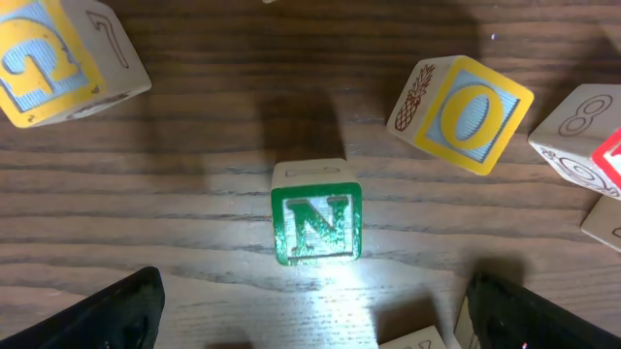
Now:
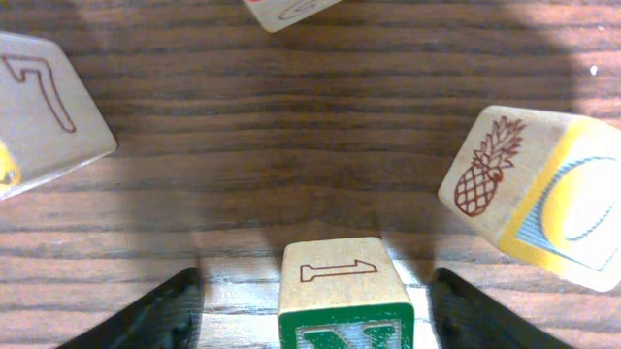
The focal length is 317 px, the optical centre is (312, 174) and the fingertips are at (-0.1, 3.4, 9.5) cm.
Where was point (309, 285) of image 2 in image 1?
[291, 177]
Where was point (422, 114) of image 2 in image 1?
[375, 66]
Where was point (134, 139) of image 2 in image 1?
[163, 80]
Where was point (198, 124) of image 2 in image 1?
[211, 70]
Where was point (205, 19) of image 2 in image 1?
out of view
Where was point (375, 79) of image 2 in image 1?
[341, 40]
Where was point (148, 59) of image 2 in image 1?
[177, 21]
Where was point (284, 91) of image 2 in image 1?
[275, 47]
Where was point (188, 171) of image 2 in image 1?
[204, 106]
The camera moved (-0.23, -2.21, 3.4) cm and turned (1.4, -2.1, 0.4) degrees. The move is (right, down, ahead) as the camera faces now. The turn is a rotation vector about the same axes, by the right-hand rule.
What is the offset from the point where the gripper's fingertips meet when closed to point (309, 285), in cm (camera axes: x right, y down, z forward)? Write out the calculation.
In image 1: (291, 177)
Lens distortion: small
With the camera's turn undone = (291, 177) rotated by (-1.4, 2.1, -0.4) degrees = (303, 185)
Shift in y = 185 − 285 = -100 px
Pixels from centre = 185 − 174 = 11 px
Depth = (focal length × move down − pixels from centre × move ahead) / shift = (317 × (-2.21) − 11 × 3.4) / (-100) = (-700.57 − 37.4) / (-100) = -737.97 / (-100) = 7.4 cm
Right of the camera = (x − centre x) × depth / focal length = (309 − 312) × 7.4 / 317 = -0.1 cm
Down from the camera = (y − centre y) × depth / focal length = (285 − 174) × 7.4 / 317 = 2.6 cm
From the fingertips = (right, down, depth) − fingertips = (-0.1, 2.6, 7.4) − (-0.1, 3.4, 9.5) = (0.0, -0.8, -2.1) cm
Would closing now pinch that exact spot? maybe
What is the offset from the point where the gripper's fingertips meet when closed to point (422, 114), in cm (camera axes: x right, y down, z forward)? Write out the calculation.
In image 1: (375, 66)
Lens distortion: small
With the camera's turn undone = (375, 66) rotated by (-1.4, 2.1, -0.4) degrees = (386, 73)
Shift in y = 73 − 114 = -41 px
Pixels from centre = 73 − 174 = -101 px
Depth = (focal length × move down − pixels from centre × move ahead) / shift = (317 × (-2.21) − (-101) × 3.4) / (-41) = (-700.57 − (-343.4)) / (-41) = -357.17 / (-41) = 8.7 cm
Right of the camera = (x − centre x) × depth / focal length = (422 − 312) × 8.7 / 317 = 3.0 cm
Down from the camera = (y − centre y) × depth / focal length = (114 − 174) × 8.7 / 317 = -1.6 cm
From the fingertips = (right, down, depth) − fingertips = (3.0, -1.6, 8.7) − (-0.1, 3.4, 9.5) = (3.1, -5.0, -0.8) cm
Would closing now pinch that exact spot? no
